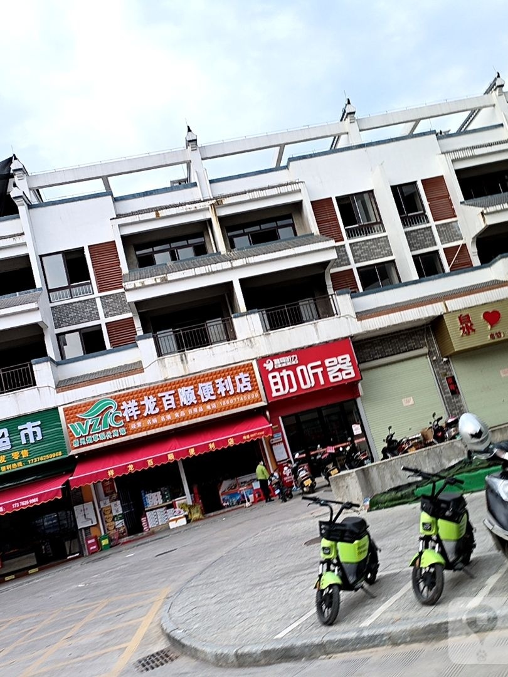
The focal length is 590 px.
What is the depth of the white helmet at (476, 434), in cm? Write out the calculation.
Endpoints: (473, 413), (473, 452)
Physical size ≈ 33.2 cm
Size in pixels = 452 - 413 = 39 px
Depth = focal length × physical size / size in pixels = 590 × 33.2 / 39 = 502.3 cm
